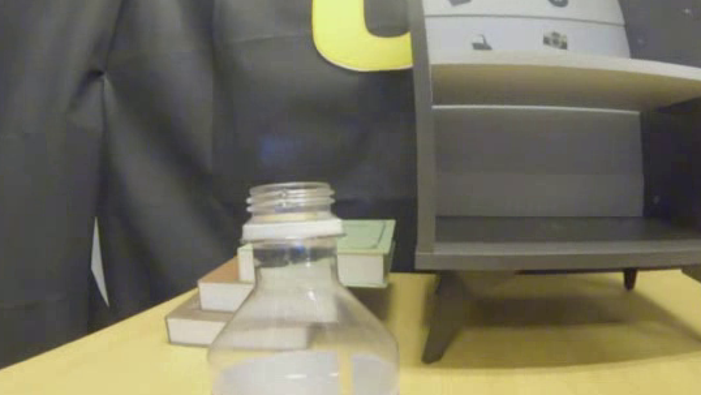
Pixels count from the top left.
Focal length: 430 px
| the cabinet near [564, 128] depth beyond pixel [451, 394] (centimeters) | 24.8 |
| est. distance the cabinet near [564, 128] to pixel [299, 254] (centimeters) | 61.4 |
| distance from camera to pixel [597, 74] (centimeters) | 35.9 |
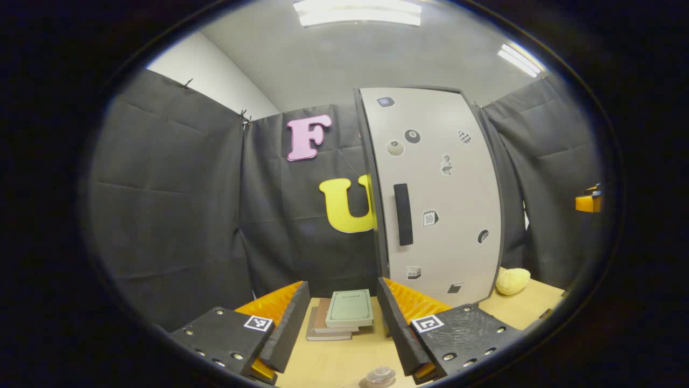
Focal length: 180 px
| pixel [226, 250] depth beyond the black vertical handle near [402, 214] (centimeters) | 35.2 |
| est. distance the tall grey cabinet near [435, 194] to the black vertical handle near [402, 214] (centimeters) | 10.4 |
| distance from camera to pixel [422, 227] (centimeters) | 37.1 |
